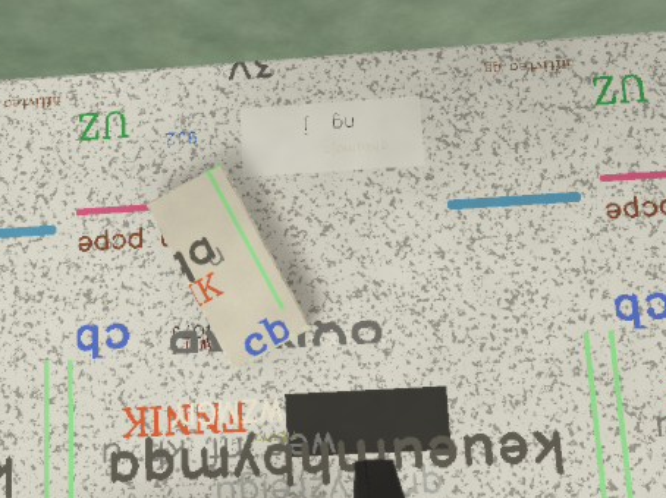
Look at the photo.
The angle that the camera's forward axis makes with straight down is 10 deg.
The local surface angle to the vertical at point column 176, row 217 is 90 deg.
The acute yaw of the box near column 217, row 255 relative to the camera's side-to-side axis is 61 deg.
